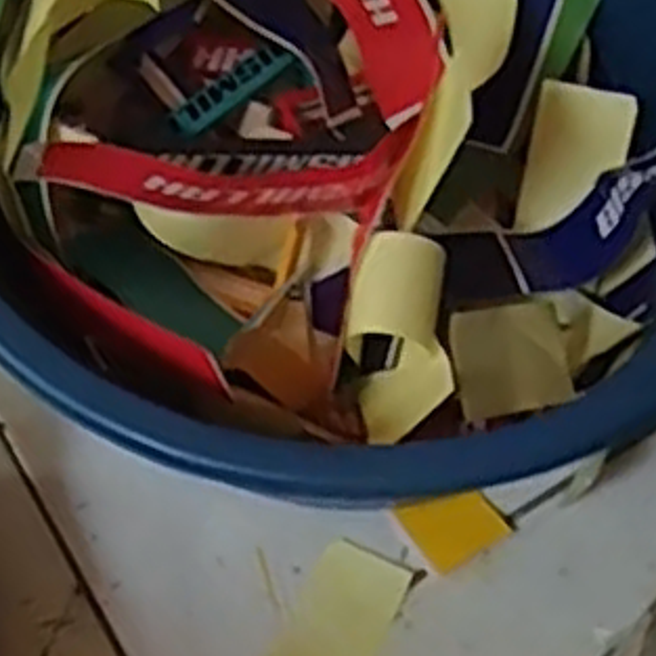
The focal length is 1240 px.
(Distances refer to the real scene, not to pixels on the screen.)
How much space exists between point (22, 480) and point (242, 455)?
0.171 metres

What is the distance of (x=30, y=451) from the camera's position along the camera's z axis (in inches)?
22.01

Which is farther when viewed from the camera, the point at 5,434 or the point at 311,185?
the point at 5,434

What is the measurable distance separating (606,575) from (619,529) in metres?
0.021

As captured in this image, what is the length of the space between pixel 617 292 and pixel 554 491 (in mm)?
103

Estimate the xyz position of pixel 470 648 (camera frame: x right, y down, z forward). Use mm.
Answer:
(57, 130, 514)

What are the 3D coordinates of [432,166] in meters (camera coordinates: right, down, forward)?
(0.041, -0.063, 0.481)

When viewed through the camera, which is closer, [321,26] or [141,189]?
[141,189]

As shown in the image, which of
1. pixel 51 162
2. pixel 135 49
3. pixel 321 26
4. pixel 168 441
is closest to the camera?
pixel 168 441

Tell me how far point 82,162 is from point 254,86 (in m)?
0.120

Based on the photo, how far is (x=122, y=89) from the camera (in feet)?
1.823

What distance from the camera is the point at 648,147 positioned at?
1.831 feet

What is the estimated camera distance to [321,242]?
21.45 inches

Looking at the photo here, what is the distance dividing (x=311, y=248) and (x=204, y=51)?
4.63 inches

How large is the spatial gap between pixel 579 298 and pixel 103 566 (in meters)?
0.244

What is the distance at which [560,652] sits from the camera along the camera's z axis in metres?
0.512

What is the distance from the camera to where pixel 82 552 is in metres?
0.533

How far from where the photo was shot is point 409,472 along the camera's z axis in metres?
0.415

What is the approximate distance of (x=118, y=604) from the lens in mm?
521

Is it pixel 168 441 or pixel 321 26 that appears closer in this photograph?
pixel 168 441

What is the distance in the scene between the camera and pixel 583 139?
564 millimetres

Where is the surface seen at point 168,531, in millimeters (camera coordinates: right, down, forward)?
(-82, 104, 641)

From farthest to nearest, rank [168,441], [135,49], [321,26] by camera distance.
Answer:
[321,26]
[135,49]
[168,441]
